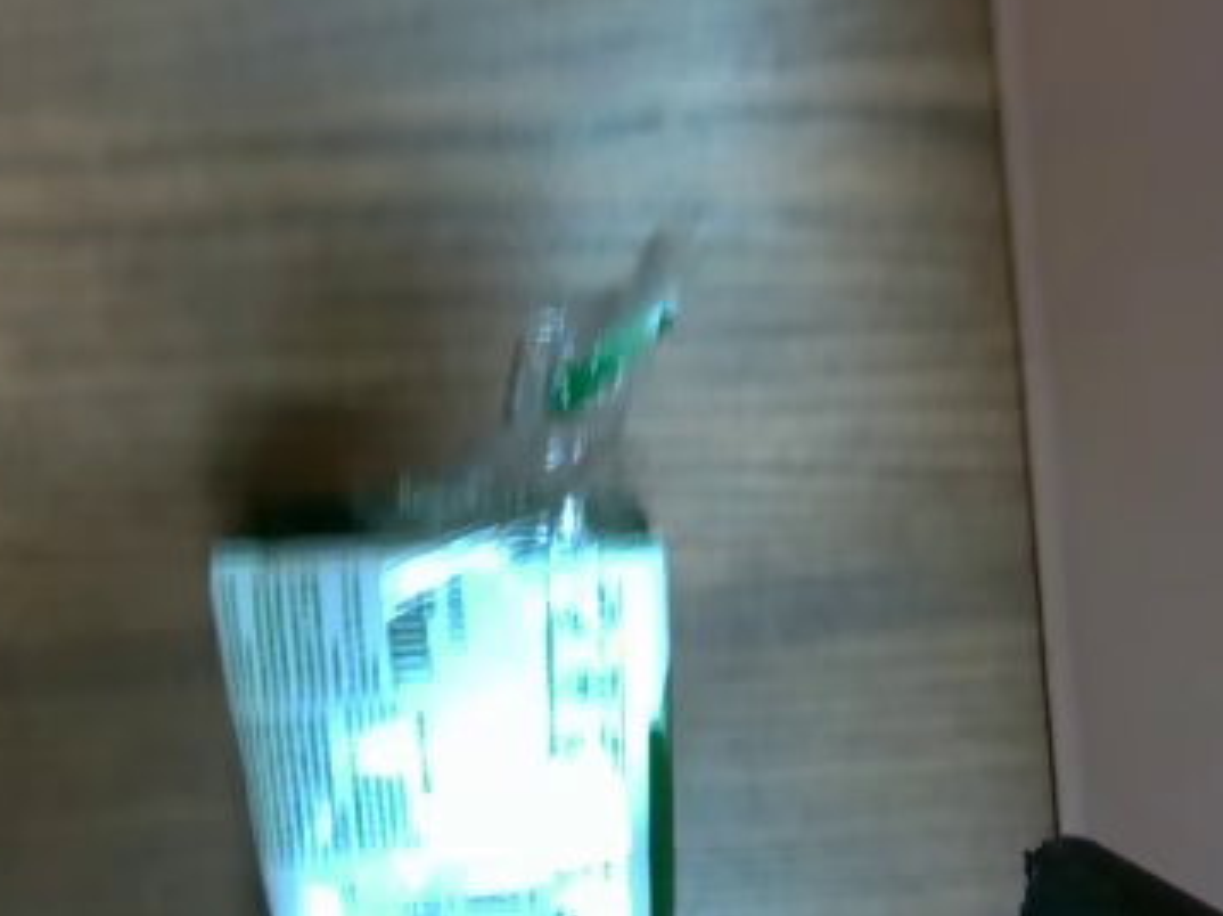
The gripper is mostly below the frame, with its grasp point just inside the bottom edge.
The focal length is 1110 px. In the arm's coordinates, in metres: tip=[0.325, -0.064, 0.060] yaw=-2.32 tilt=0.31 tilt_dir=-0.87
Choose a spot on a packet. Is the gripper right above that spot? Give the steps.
Packet: pixel (438, 613)
Where the gripper would land: (479, 704)
Offset right in the image ≈ -0.005 m
Offset up in the image ≈ 0.012 m
Image right, in the arm's axes = (cos(yaw), sin(yaw)) = (cos(-2.32), sin(-2.32)) = (-0.681, -0.732)
Image up, in the arm's axes = (-sin(yaw), cos(yaw)) = (0.732, -0.681)
Move = offset right * image right + offset up * image up = -0.005 * (-0.681, -0.732) + 0.012 * (0.732, -0.681) = (0.012, -0.005) m
Goal = tip + move = (0.325, -0.064) + (0.012, -0.005) = (0.337, -0.069) m
Distance to move = sqrt(0.012^2 + (-0.005)^2) = 0.013 m
Lined up (within 0.02 m)? 0.013 < 0.02, so yes
